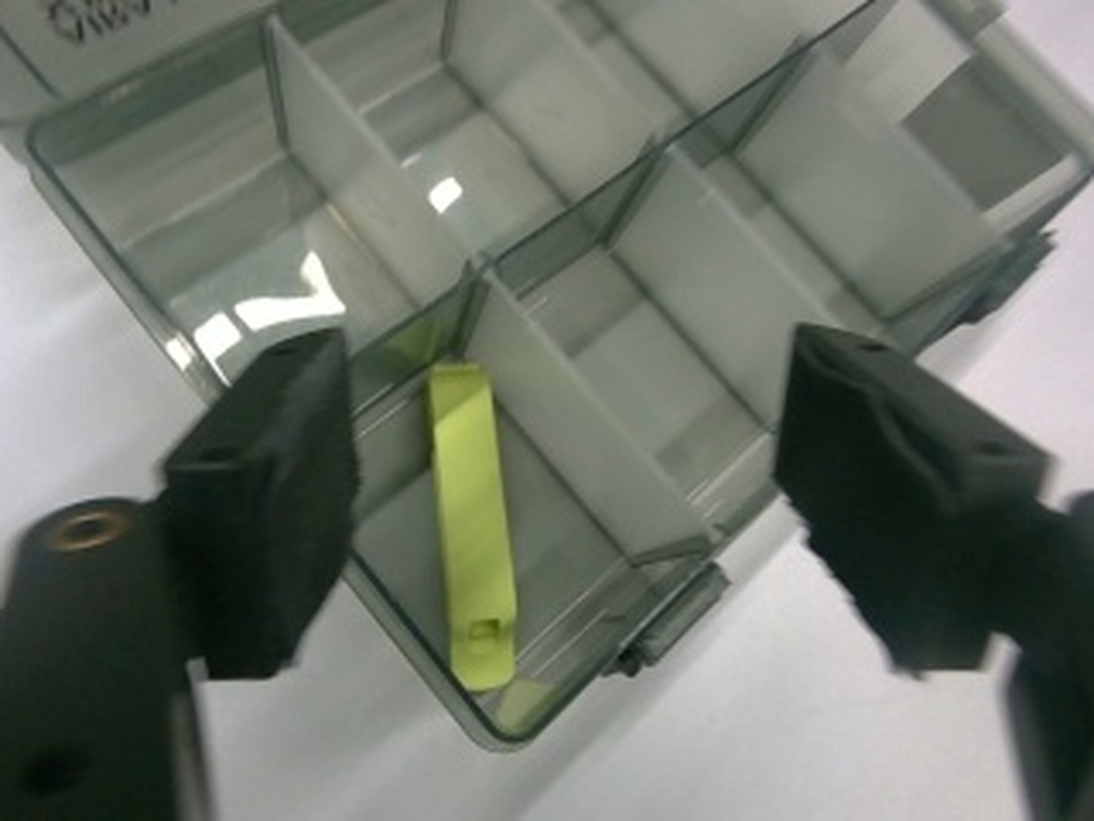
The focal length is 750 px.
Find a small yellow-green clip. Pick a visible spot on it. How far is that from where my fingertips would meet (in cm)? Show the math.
Where the fingertips would meet: at (586, 424), depth: about 11.2 cm
Small yellow-green clip: at (463, 398), depth: about 15.6 cm
Ahead = object depth - fingertip depth = 15.6 - 11.2 = 4.4 cm
Right of the fingertips: about -2.2 cm
Down from the fingertips: about -0.5 cm
Straight-line distance = sqrt(ahead^2 + right^2 + down^2) = sqrt(4.4^2 + (-2.2)^2 + (-0.5)^2) = 4.9 cm
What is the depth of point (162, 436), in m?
0.153
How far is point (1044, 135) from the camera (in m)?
0.180
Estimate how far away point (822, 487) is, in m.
0.090
